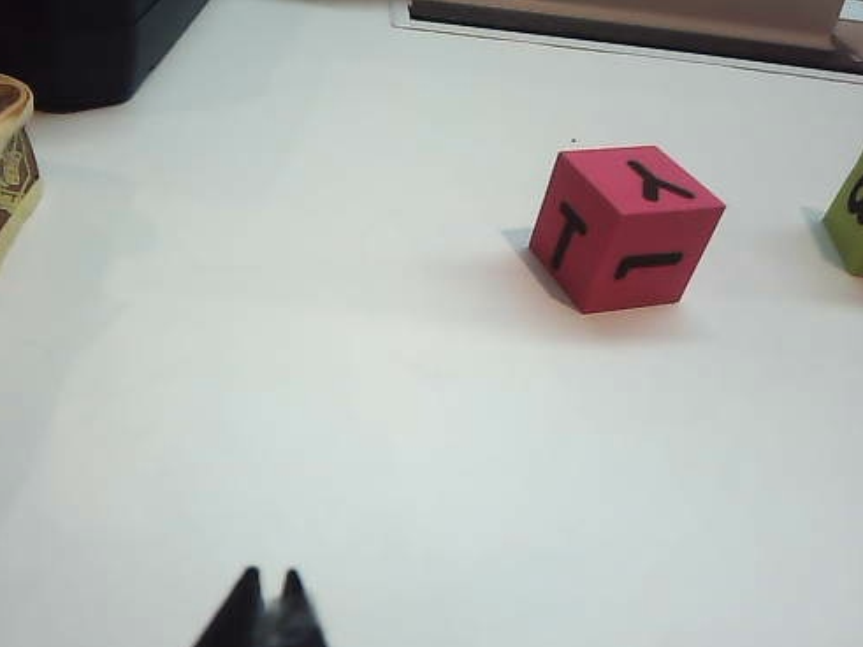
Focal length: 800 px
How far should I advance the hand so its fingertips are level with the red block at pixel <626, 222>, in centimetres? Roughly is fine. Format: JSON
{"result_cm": 22}
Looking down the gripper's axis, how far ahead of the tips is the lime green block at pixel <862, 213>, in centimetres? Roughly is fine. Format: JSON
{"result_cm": 29}
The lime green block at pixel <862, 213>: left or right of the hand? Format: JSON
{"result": "right"}
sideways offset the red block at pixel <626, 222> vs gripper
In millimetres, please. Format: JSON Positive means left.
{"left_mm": -116}
